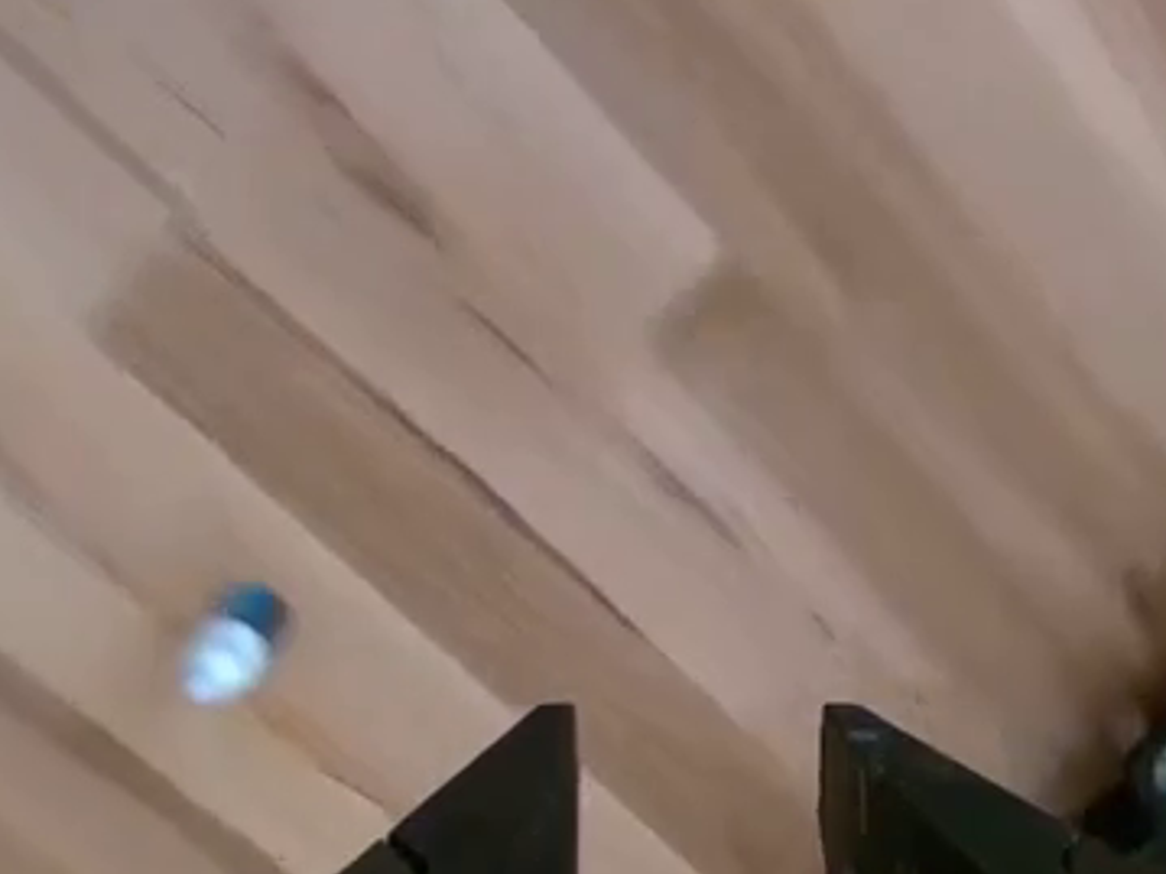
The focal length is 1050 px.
How wide is the small bottle from the gripper's point of view? No need to be exact.
Answer:
2 cm
